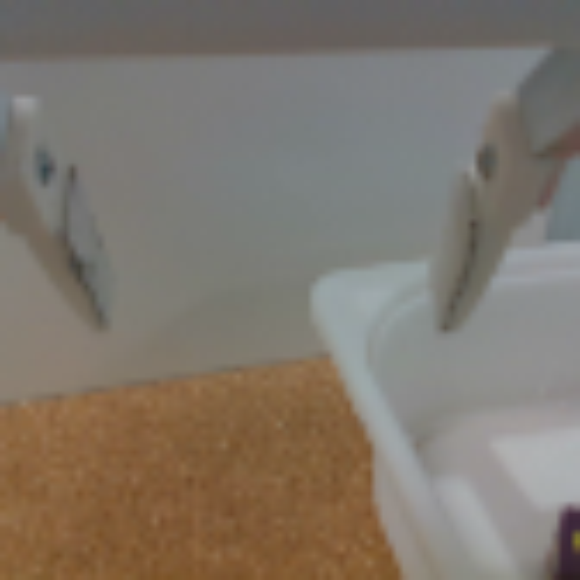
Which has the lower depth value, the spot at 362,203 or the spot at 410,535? The spot at 410,535
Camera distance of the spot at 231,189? About 0.409 metres
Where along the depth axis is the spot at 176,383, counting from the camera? About 0.450 metres
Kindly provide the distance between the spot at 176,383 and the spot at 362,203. About 0.159 metres
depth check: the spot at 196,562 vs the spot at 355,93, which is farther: The spot at 355,93
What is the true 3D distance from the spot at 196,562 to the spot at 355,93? About 0.259 metres
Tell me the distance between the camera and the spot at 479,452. About 0.405 metres
